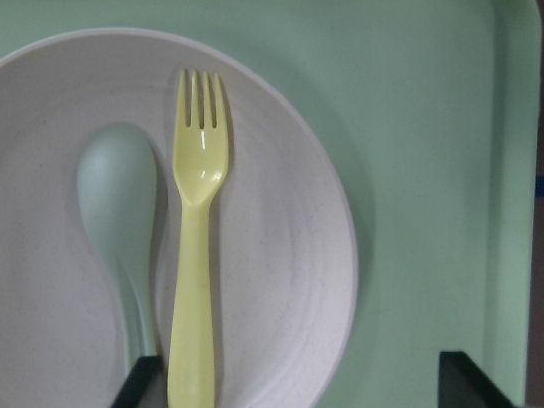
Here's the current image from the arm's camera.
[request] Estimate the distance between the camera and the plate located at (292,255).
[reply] Its depth is about 21.8 centimetres.
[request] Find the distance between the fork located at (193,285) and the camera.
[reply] I'd say 21.2 centimetres.
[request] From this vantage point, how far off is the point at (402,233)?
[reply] It's about 22.2 centimetres away.
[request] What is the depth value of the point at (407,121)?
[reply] 21.7 centimetres from the camera.
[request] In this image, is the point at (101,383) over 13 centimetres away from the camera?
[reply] yep
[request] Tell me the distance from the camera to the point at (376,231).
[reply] Somewhere near 22.2 centimetres.
